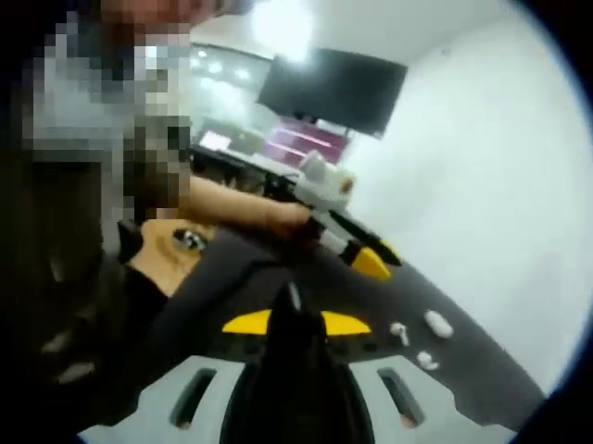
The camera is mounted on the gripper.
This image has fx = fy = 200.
Going by depth from the camera, is the oval case at [437, 324] the nearer one relative to the dark screen at [334, 88]? Answer yes or no.

yes

Find the depth of the earphone at [399, 330].

roughly 18.2 cm

Please tell me the depth of pixel [287, 239] as seen from the camera.

roughly 36.2 cm

Distance of pixel [175, 351] from the lens?

roughly 7.9 cm

Looking at this photo, is pixel [249, 145] or pixel [460, 164] farther from where the picture was taken?

pixel [249, 145]

